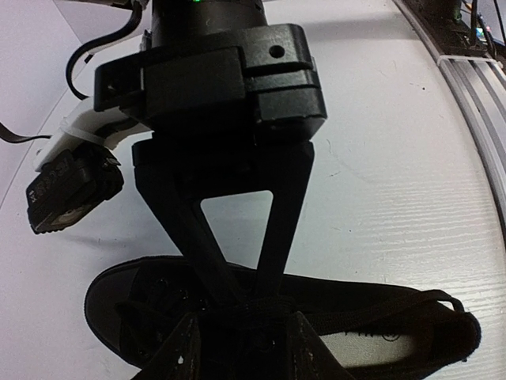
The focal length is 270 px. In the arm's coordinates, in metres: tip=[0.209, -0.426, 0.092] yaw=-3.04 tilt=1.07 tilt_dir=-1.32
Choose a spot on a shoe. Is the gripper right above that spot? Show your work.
Shoe: pixel (385, 332)
Spot straight below the gripper: (256, 324)
Error right in the picture: about 0.065 m
Error up in the picture: about -0.009 m
Picture right, in the arm's axes = (cos(yaw), sin(yaw)) = (cos(-3.04), sin(-3.04)) = (-0.995, -0.101)
Picture up, in the arm's axes = (-sin(yaw), cos(yaw)) = (0.101, -0.995)
Move = error right * picture right + error up * picture up = 0.065 * (-0.995, -0.101) + (-0.009) * (0.101, -0.995) = (-0.066, 0.002) m
Goal = tip + move = (0.209, -0.426) + (-0.066, 0.002) = (0.143, -0.424) m
Distance to move = sqrt((-0.066)^2 + 0.002^2) = 0.066 m
Lined up (within 0.02 m)? 0.066 >= 0.02, so no
